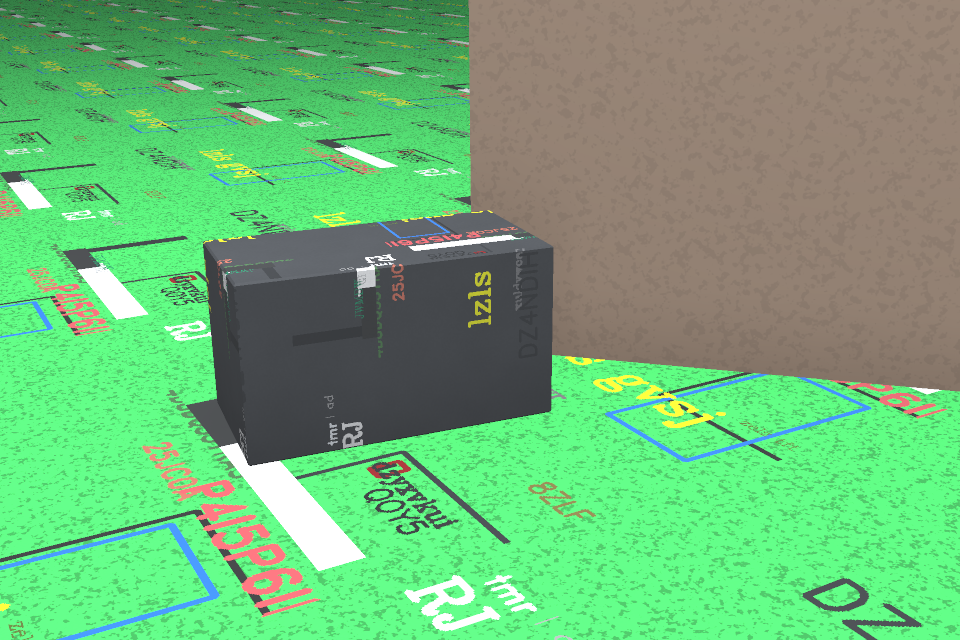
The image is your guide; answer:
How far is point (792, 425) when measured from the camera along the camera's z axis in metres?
0.454

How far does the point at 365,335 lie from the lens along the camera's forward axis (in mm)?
424

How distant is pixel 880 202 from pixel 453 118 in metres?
0.752

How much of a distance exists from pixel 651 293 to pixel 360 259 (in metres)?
0.147

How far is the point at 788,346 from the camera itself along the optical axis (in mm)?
498

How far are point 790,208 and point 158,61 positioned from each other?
1.404m

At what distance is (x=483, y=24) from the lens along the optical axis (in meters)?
0.488

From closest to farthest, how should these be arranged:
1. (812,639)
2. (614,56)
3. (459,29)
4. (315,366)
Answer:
(812,639) → (315,366) → (614,56) → (459,29)

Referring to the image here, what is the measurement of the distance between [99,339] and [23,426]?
0.102 metres

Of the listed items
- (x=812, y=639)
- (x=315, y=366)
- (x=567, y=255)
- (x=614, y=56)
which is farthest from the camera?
(x=567, y=255)

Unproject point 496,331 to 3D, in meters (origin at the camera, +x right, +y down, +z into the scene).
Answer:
(0.007, 0.005, 0.445)

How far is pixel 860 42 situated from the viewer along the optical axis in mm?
451

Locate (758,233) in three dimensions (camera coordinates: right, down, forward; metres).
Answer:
(0.120, -0.037, 0.486)

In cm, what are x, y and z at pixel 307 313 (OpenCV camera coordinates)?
(-6.3, -0.2, 41.2)

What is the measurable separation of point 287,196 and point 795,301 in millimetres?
459

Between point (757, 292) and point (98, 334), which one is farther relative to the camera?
point (98, 334)

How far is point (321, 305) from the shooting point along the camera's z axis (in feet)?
1.357

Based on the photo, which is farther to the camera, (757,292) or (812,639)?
(757,292)

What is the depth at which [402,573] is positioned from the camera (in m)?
0.352

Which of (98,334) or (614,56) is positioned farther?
(98,334)

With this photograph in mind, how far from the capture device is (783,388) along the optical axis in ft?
1.606

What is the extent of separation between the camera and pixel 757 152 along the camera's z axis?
0.475 m

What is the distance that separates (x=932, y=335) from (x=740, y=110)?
126 mm
